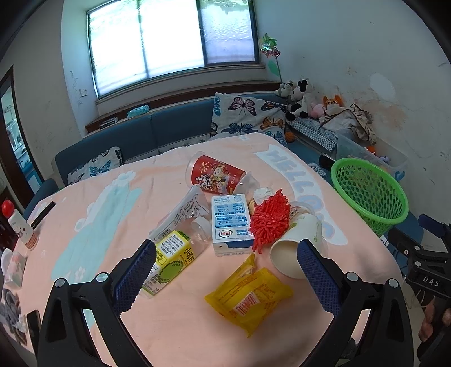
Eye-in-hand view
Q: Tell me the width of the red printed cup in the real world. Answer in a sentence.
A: I'd estimate 6.9 cm.
